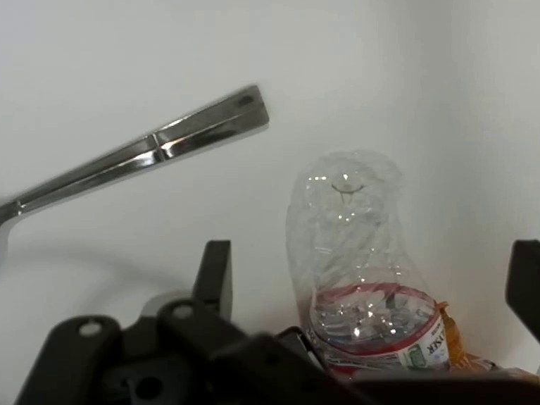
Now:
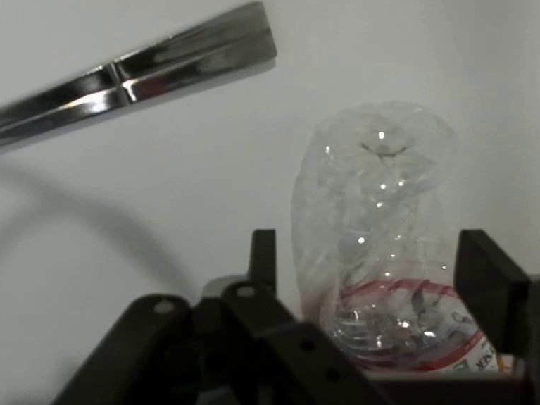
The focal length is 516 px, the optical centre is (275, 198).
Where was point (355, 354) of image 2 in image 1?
[339, 339]
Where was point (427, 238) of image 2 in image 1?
[398, 249]
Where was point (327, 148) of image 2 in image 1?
[307, 187]
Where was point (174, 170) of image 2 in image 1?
[199, 202]
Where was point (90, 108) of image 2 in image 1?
[143, 162]
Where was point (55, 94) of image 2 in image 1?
[119, 154]
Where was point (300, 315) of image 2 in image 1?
[297, 310]
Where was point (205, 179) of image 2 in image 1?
[221, 209]
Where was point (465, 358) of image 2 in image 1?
[417, 342]
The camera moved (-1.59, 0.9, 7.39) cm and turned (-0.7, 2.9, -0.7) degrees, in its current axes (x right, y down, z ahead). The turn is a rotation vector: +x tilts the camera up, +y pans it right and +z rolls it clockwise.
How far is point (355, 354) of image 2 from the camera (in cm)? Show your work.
Same point in image 1: (339, 339)
Lens distortion: small
Corrected for the turn = (339, 339) rotated by (0.7, -2.9, 0.7) degrees = (311, 332)
Shift in x = 311 - 355 = -44 px
Pixels from centre = 311 - 275 = 36 px
Depth = (focal length × move right - pixels from centre × move ahead) / shift = (516 × (-1.59) - 36 × 7.39) / (-44) = (-820.44 - 266.04) / (-44) = -1086.48 / (-44) = 24.7 cm
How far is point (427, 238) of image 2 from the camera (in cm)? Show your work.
Same point in image 1: (398, 249)
Lens distortion: small
Corrected for the turn = (398, 249) rotated by (0.7, -2.9, 0.7) degrees = (370, 243)
Shift in x = 370 - 427 = -57 px
Pixels from centre = 370 - 275 = 95 px
Depth = (focal length × move right - pixels from centre × move ahead) / shift = (516 × (-1.59) - 95 × 7.39) / (-57) = (-820.44 - 702.05) / (-57) = -1522.49 / (-57) = 26.7 cm
